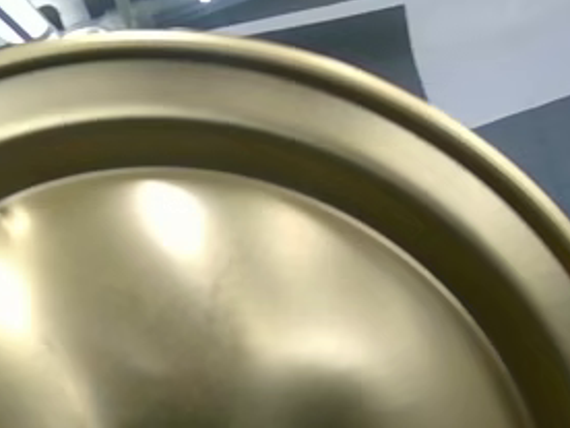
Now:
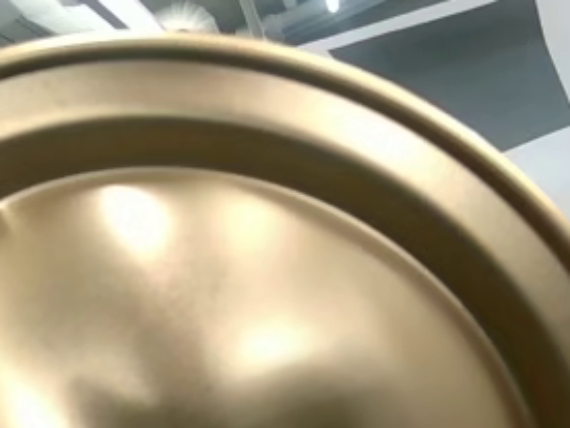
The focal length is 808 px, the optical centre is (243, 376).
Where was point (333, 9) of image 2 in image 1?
[204, 0]
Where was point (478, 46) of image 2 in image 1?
[349, 55]
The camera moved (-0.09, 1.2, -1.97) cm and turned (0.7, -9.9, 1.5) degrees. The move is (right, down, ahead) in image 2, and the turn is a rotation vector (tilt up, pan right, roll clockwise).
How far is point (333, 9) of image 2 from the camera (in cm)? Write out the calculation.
Same point in image 1: (204, 0)
Lens distortion: small
Without the rotation = (204, 0) rotated by (-0.7, 9.9, -1.5) degrees = (334, 9)
Disparity in x = 334 - 333 = 1 px, too small to triangulate
Depth ≈ 478.0 cm
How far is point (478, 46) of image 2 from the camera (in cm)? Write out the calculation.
Same point in image 1: (349, 55)
Lens distortion: small
Without the rotation = (349, 55) rotated by (-0.7, 9.9, -1.5) degrees = (486, 50)
Disparity in x = 486 - 478 = 8 px, too small to triangulate
Depth ≈ 64.5 cm
